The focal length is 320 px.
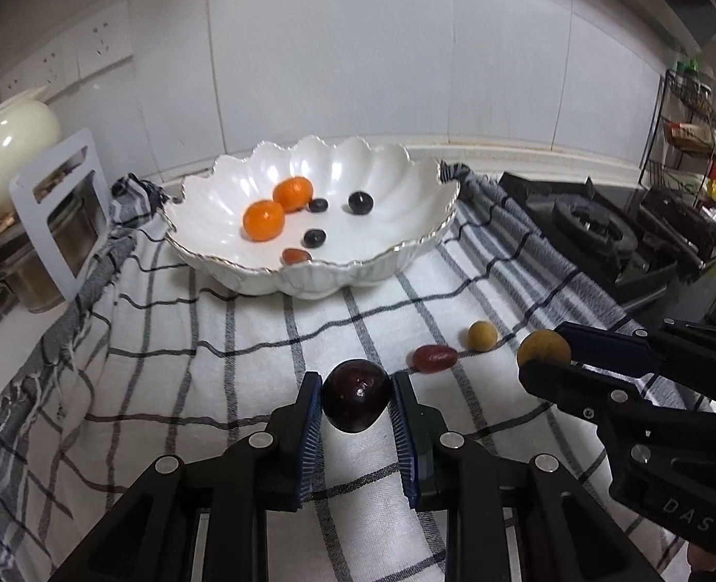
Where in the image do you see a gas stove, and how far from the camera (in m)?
[596,231], 0.290 m

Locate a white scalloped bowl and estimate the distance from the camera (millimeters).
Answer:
(385, 264), 217 millimeters

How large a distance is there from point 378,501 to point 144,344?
22.2 cm

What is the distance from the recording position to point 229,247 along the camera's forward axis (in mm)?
299

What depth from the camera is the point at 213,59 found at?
0.291 metres

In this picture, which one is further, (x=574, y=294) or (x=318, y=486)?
(x=574, y=294)

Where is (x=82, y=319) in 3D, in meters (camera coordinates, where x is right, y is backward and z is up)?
(-0.275, -0.227, -0.026)

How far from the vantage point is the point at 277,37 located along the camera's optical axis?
29.6 centimetres

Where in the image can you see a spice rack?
(689, 130)

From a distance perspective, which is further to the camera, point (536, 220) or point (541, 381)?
point (536, 220)

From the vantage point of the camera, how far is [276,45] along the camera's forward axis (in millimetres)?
303

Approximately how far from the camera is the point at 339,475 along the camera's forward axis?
16.1 cm

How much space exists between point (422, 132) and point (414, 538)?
49.6 cm

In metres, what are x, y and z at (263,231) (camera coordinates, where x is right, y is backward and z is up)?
(-0.094, -0.303, 0.059)

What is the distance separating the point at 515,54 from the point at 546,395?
20.95 inches

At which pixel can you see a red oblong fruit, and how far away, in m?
[434, 358], 0.208 m

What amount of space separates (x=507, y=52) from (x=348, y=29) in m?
0.260

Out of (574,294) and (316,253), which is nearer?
(574,294)

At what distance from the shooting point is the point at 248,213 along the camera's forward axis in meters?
0.298

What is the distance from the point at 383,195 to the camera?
0.370 metres

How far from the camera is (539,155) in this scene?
19.50 inches

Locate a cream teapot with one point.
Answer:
[8, 151]

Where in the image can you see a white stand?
(62, 207)
